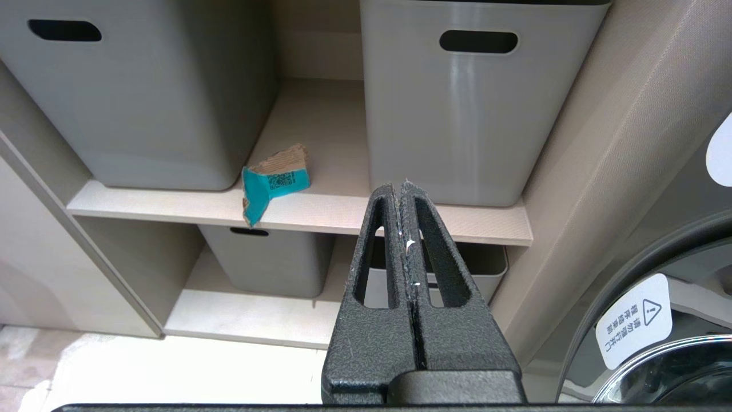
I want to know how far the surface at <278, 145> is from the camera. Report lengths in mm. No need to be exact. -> 672 millimetres.
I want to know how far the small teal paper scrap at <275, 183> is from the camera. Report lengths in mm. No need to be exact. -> 576 millimetres.
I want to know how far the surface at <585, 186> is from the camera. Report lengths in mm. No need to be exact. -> 400 millimetres.
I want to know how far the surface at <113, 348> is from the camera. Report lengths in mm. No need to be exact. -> 855 millimetres.
